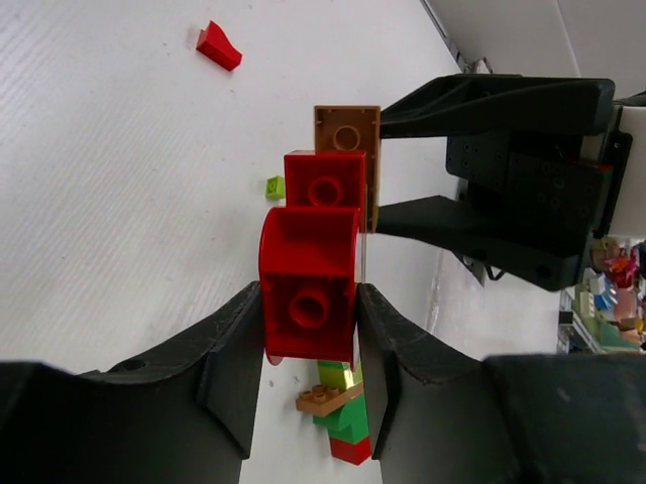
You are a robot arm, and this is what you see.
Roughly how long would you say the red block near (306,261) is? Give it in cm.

Best guess, 5.4 cm.

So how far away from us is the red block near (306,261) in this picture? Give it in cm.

I'd say 13.6 cm.

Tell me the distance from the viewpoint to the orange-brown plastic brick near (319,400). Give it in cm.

That's 32.5 cm.

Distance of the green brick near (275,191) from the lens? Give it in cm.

About 33.3 cm from the camera.

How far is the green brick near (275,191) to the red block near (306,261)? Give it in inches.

8.2 in

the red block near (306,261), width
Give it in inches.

I'd estimate 1.3 in.

